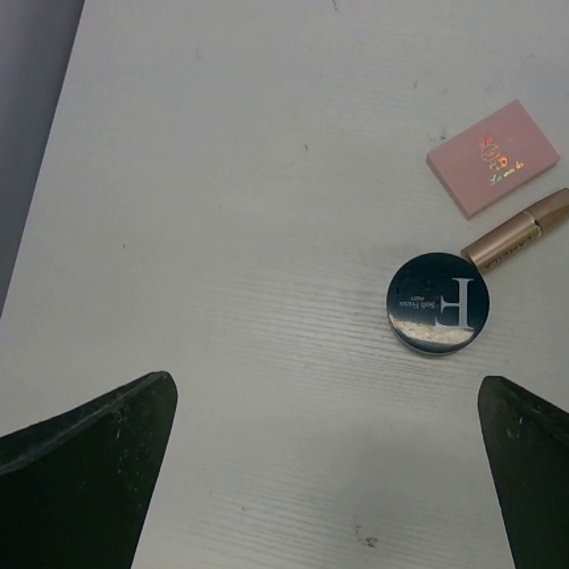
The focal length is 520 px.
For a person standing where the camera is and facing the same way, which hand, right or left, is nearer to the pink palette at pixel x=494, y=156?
right
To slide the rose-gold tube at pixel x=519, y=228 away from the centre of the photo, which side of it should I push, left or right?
left
